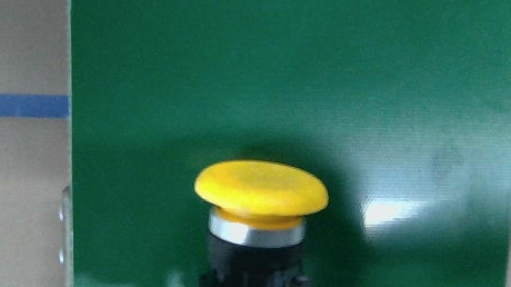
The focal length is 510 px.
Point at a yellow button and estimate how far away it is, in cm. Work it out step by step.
Location: (262, 195)
Opposite edges: (194, 188), (327, 201)
Size in the image = sqrt((327 - 194)^2 + (201 - 188)^2) = 134 px
Real size: about 4.1 cm
Depth = focal length * real size / size in the image = 510 * 4.1 / 134 = 15.6 cm
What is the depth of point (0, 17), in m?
0.223
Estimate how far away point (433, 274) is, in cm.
18.0
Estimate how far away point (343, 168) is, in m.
0.172
